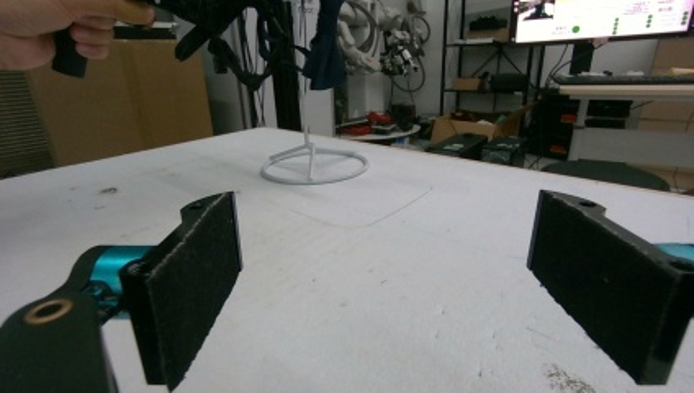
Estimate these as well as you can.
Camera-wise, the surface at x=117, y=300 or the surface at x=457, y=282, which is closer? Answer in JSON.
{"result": "surface at x=117, y=300"}
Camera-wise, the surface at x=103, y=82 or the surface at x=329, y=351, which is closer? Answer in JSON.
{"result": "surface at x=329, y=351"}
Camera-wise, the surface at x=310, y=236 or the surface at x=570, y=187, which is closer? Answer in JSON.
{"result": "surface at x=310, y=236"}
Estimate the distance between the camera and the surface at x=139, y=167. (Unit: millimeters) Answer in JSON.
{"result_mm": 495}
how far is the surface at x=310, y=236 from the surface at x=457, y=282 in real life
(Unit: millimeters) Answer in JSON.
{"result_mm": 120}
